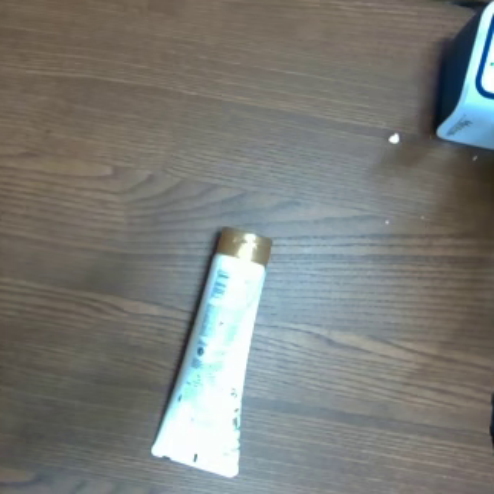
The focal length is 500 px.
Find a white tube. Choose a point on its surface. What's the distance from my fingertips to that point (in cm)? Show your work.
Where the fingertips would meet: at (219, 396), depth ≈ 9.5 cm
White tube: at (196, 441), depth ≈ 43.3 cm
Forward = object depth − fingertip depth = 43.3 − 9.5 = 33.8 cm
Right of the fingertips ≈ -2.3 cm
Down from the fingertips ≈ 15.9 cm
Straight-line distance = √(forward² + right² + down²) = √(33.8² + (-2.3)² + 15.9²) = 37.4 cm
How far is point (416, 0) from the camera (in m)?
0.547
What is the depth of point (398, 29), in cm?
53.9
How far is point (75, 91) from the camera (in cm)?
49.8
